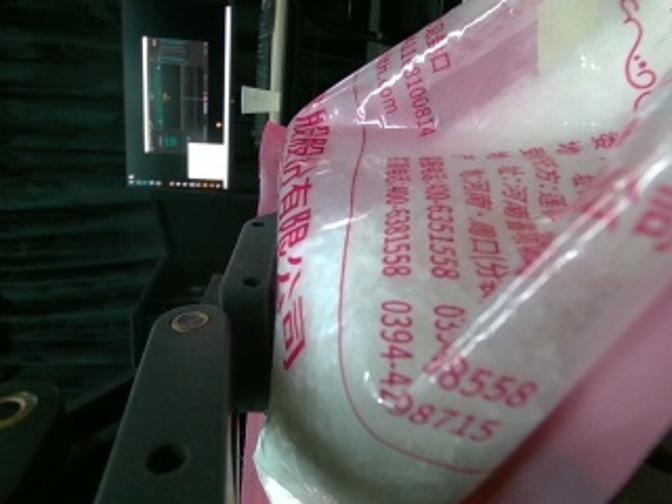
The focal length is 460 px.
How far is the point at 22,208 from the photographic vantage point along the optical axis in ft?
7.635

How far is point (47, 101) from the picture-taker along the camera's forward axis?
7.299ft

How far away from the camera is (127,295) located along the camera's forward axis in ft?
8.183

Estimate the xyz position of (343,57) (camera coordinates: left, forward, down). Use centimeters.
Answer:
(-3.5, 227.3, -97.0)

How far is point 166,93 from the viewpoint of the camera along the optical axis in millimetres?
1941

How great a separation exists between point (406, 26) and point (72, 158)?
1915 mm

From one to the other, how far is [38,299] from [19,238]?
347 millimetres

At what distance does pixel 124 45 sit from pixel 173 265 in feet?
3.388

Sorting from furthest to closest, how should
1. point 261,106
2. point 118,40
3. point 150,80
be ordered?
point 118,40 > point 150,80 > point 261,106

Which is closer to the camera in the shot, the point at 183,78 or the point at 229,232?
the point at 183,78

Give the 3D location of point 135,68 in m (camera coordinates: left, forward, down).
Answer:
(0.856, 1.912, -0.784)

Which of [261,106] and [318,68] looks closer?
[261,106]

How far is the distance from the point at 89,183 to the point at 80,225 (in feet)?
0.764

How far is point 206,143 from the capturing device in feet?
6.554

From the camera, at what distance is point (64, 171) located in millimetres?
2313

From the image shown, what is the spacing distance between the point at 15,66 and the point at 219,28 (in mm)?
1101

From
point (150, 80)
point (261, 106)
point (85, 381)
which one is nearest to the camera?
point (261, 106)

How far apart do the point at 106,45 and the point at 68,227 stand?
3.134 ft

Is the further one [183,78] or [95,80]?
[95,80]

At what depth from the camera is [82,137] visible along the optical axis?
2286 millimetres

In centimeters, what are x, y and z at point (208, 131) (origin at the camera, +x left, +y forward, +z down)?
(55.9, 198.7, -53.1)

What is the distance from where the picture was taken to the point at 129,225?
241.3 cm

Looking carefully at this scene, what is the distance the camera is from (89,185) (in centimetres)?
234.6
